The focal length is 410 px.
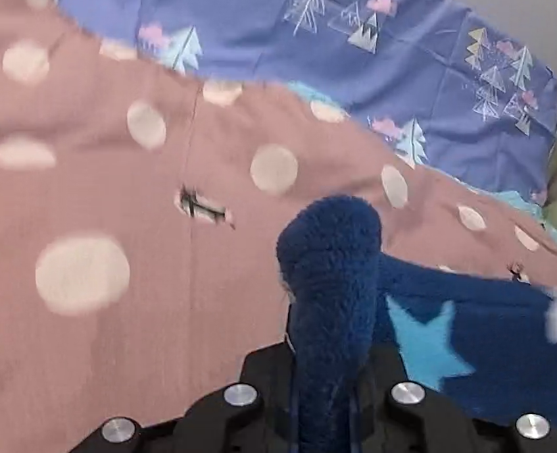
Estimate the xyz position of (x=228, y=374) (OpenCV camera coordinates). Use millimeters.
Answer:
(-32, 90, 235)

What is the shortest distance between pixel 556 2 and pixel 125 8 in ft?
4.540

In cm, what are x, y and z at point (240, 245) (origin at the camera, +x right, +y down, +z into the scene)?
(-3.3, 1.6, 35.4)

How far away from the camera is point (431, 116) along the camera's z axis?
0.987 m

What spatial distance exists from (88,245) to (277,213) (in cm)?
28.2

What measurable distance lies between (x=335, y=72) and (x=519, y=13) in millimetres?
775

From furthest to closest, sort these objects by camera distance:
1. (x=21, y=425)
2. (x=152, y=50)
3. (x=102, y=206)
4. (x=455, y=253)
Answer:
1. (x=152, y=50)
2. (x=455, y=253)
3. (x=102, y=206)
4. (x=21, y=425)

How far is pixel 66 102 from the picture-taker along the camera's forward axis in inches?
16.50

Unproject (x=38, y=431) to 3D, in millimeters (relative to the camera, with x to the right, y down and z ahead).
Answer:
(-122, 101, 157)

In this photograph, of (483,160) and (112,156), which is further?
(483,160)

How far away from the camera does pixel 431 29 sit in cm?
92.8

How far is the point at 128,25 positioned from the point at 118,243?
601 millimetres

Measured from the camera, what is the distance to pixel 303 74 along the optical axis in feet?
2.873

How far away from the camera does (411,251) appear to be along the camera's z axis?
567 millimetres

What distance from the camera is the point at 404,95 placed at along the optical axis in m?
0.955

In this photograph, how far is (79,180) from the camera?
33.7 centimetres

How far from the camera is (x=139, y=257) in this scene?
278 millimetres

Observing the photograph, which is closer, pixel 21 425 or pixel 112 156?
pixel 21 425

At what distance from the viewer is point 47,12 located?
47.3cm

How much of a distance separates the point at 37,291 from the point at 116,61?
424 mm

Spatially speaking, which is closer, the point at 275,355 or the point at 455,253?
the point at 275,355

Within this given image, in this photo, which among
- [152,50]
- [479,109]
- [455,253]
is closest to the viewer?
[455,253]

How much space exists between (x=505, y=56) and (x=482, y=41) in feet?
0.336
